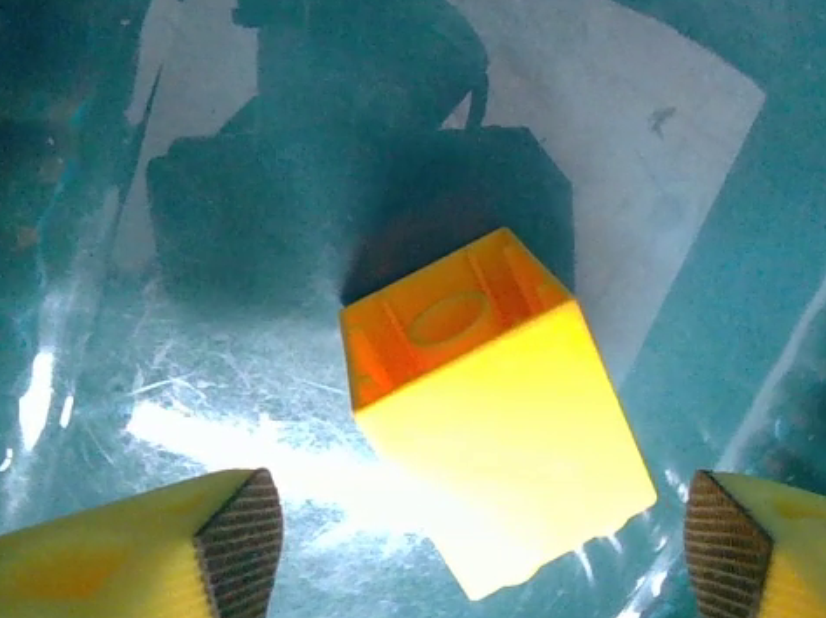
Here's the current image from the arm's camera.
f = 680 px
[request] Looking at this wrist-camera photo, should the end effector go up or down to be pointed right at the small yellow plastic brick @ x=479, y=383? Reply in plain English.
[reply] From the wrist cam's viewpoint, getting the tool on the small yellow plastic brick @ x=479, y=383 means going up.
